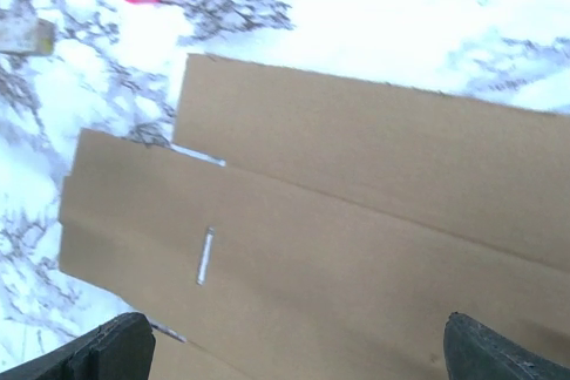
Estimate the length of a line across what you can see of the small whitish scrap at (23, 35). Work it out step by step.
Actual size: about 2.3 cm
Endpoints: (22, 54), (24, 17)
Size in the image = sqrt((24 - 22)^2 + (54 - 17)^2) = 37 px
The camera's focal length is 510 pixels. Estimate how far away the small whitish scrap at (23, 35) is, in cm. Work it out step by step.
Depth = focal length * actual size / size in the image = 510 * 2.3 / 37 = 31.7 cm
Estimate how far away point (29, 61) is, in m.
0.335
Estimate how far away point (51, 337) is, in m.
0.334
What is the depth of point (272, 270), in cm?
23.0
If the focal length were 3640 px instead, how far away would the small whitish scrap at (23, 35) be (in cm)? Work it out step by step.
Depth = focal length * actual size / size in the image = 3640 * 2.3 / 37 = 226.3 cm
